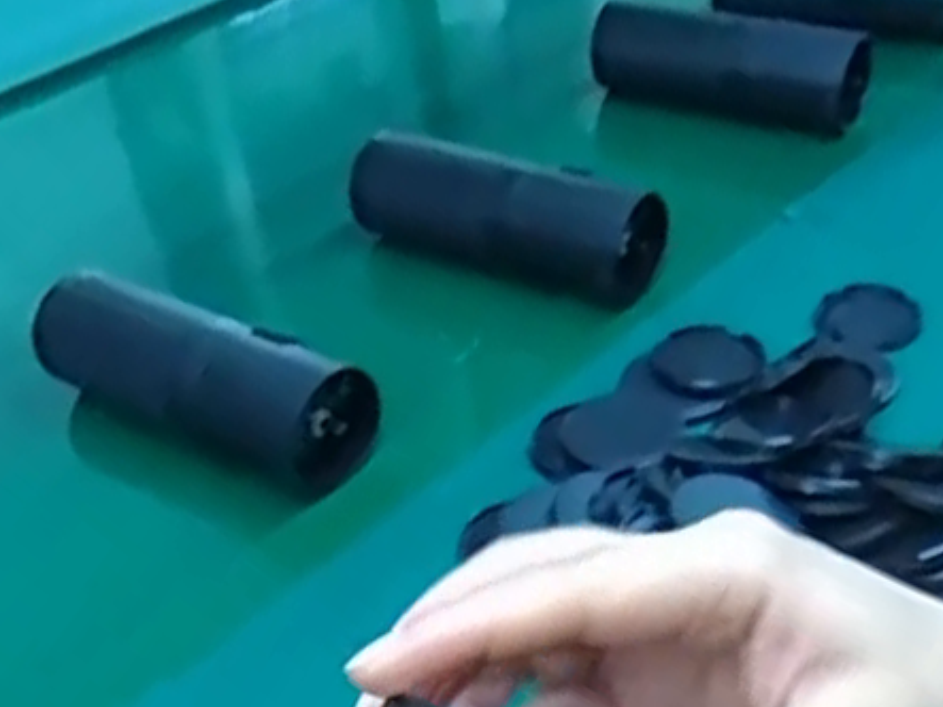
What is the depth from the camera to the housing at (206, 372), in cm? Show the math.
Edges: (35, 310), (373, 449)
True size across the line of sight ≈ 16.1 cm
Size in pixels = sqrt((373 - 35)^2 + (449 - 310)^2) = 365 px
Focal length ≈ 1430 px
Depth = focal length * true size / size in pixels = 1430 * 16.1 / 365 = 63.1 cm
